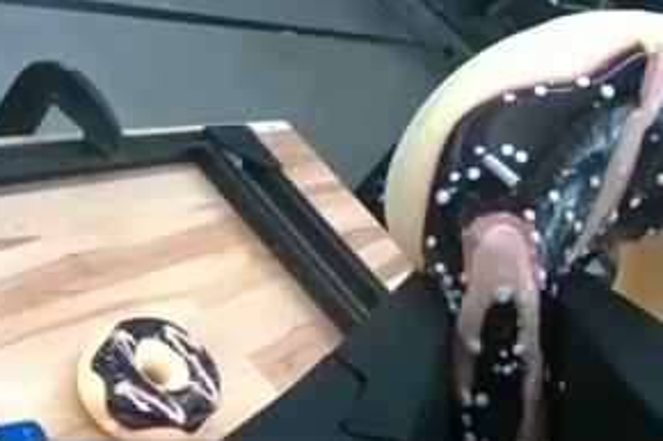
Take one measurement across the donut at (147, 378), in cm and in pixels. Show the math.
Real span ≈ 8.1 cm
Edge pixels: (78, 380), (220, 380)
Apparent span = 220 - 78 = 142 px
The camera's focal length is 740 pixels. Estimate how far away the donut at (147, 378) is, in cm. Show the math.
Distance from the camera = focal length * real span / apparent span = 740 * 8.1 / 142 = 42.2 cm
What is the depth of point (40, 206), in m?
0.509
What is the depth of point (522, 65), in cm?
9.8
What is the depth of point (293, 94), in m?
3.313
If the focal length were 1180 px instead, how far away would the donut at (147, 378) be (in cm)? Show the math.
Distance from the camera = focal length * real span / apparent span = 1180 * 8.1 / 142 = 67.3 cm
